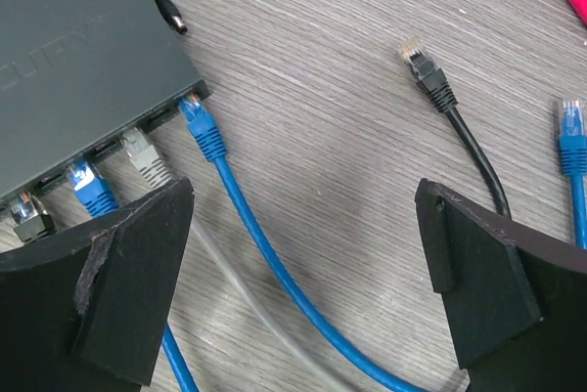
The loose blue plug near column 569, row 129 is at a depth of 22.1cm.
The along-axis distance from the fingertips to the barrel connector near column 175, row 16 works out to 11.3cm.
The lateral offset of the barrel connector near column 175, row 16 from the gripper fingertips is 7.3cm left.
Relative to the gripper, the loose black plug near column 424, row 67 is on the right.
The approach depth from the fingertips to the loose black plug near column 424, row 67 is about 8.6cm.
